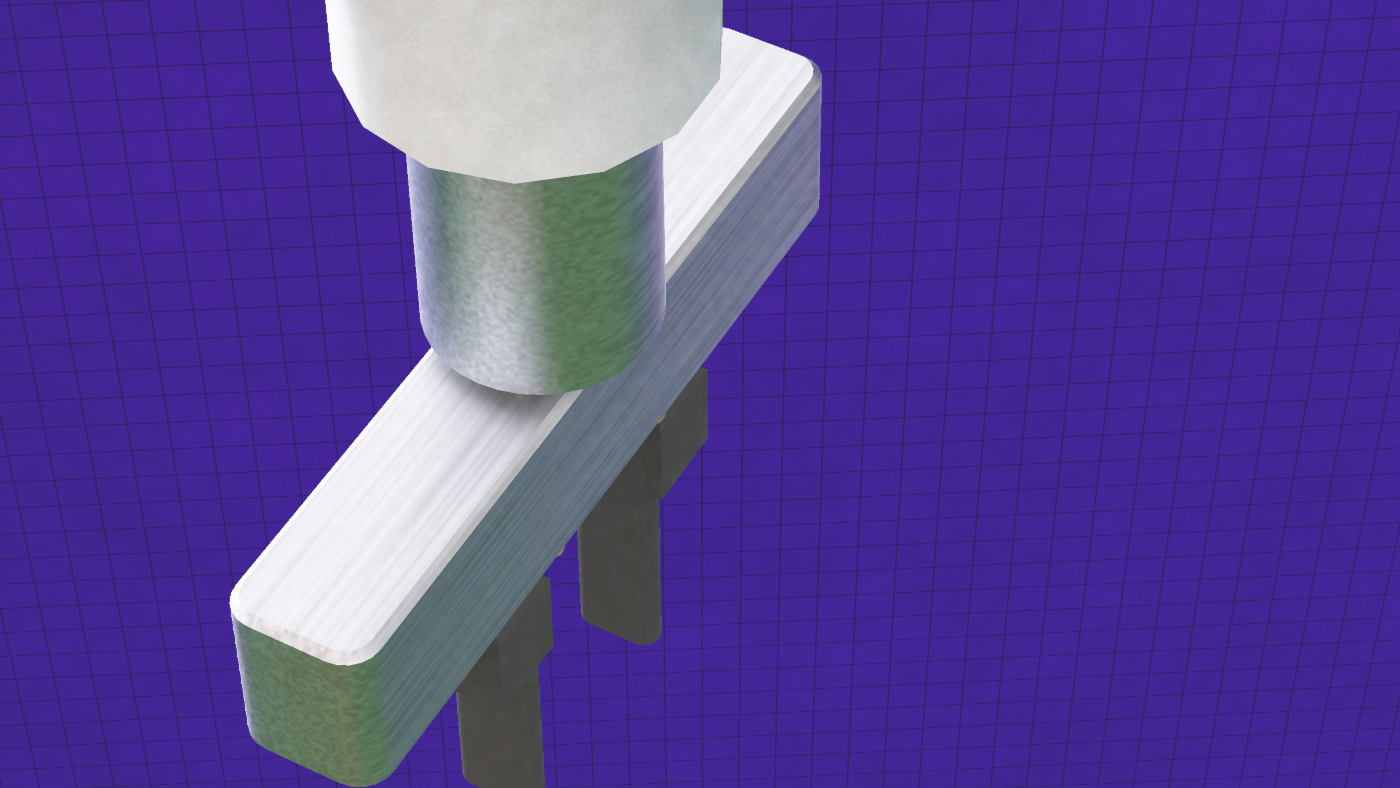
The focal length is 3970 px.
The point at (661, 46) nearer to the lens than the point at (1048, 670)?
yes
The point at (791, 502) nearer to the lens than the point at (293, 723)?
no
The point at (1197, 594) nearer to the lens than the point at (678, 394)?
no
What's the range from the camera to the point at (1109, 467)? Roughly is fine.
The point at (1109, 467) sits about 106cm away.
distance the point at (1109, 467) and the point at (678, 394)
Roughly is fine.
Straight line: 40cm.
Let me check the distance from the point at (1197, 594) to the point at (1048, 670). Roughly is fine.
It comes to 5cm.
